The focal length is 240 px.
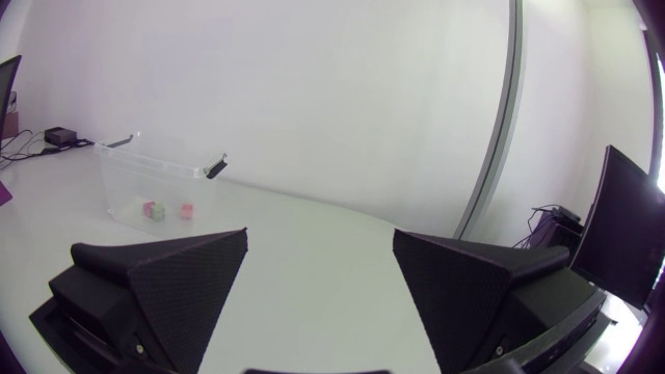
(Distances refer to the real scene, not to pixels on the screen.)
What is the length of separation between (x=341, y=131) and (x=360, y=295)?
0.517m

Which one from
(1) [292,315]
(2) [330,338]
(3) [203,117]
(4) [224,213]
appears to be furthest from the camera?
(3) [203,117]

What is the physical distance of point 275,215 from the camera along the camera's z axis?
0.643m

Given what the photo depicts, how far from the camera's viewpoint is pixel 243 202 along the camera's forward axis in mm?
670

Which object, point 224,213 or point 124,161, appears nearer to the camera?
point 124,161

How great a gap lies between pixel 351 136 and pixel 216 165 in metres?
0.470

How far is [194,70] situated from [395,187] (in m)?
0.832

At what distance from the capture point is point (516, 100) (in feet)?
1.617

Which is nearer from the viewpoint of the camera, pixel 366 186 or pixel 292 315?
pixel 292 315

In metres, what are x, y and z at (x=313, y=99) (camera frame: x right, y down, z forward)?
(-0.031, -0.243, 0.730)

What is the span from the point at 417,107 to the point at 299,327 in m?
0.740

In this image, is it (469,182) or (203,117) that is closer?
(203,117)

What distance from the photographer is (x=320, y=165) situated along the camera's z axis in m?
0.798

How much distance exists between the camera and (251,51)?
2.195 ft

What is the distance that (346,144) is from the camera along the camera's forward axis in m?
0.781

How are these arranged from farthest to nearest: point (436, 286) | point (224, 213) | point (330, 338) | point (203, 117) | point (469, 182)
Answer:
point (469, 182)
point (203, 117)
point (224, 213)
point (330, 338)
point (436, 286)

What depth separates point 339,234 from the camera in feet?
2.067

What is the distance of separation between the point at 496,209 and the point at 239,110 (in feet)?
3.886

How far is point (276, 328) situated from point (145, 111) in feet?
2.845

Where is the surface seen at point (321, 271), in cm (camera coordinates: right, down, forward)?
(-0.3, 20.1, 46.3)

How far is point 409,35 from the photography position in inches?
26.52

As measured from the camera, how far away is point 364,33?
67.0 centimetres

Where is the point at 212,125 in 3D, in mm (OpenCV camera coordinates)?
(-378, -171, 734)
